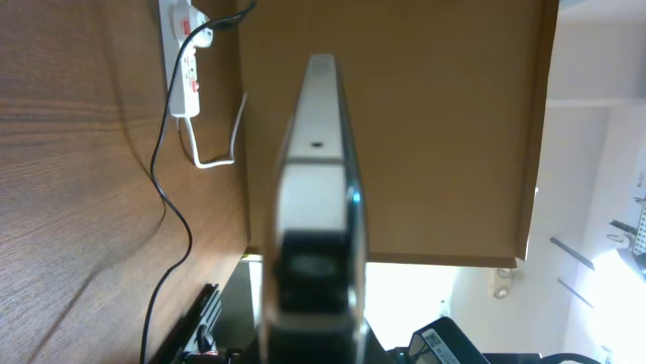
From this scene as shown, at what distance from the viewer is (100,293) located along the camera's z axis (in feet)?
1.115

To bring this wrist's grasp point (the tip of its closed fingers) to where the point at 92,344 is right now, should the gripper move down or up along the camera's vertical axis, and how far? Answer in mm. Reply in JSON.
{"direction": "down", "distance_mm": 129}

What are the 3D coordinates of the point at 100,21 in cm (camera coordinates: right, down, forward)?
(-23.6, -17.0, 34.2)

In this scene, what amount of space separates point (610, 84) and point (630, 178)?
0.674 metres

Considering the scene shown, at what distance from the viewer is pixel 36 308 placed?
0.266 metres

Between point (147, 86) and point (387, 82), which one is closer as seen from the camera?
point (147, 86)

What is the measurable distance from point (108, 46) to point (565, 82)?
2.664 metres

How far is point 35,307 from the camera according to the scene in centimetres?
26.5

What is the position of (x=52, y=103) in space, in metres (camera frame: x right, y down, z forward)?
(-0.236, -0.069, 0.282)

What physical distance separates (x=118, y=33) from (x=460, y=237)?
2.911 ft

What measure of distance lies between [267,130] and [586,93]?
2359 millimetres

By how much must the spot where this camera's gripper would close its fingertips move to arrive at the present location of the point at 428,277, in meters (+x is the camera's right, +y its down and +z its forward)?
(0.822, 0.708, 2.470)

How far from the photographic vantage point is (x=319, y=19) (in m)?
0.830

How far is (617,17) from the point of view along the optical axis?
2.079 metres

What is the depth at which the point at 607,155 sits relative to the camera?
2.255m

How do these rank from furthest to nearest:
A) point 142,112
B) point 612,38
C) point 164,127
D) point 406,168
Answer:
point 612,38, point 406,168, point 164,127, point 142,112

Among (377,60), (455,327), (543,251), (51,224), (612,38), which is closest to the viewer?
(455,327)

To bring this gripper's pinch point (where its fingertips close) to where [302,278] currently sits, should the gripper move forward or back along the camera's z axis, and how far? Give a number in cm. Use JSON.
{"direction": "back", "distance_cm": 3.7}

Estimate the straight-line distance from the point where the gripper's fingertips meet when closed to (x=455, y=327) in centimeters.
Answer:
12.4

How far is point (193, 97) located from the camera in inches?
20.26

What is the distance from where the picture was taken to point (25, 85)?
0.847 feet

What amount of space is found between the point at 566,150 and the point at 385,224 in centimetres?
207.0

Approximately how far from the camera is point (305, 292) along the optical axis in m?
0.059

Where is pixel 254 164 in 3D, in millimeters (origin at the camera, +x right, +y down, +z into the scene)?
(-195, -52, 931)

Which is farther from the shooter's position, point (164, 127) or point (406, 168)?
point (406, 168)

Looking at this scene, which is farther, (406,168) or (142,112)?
(406,168)

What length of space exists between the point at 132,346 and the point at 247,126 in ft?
2.049
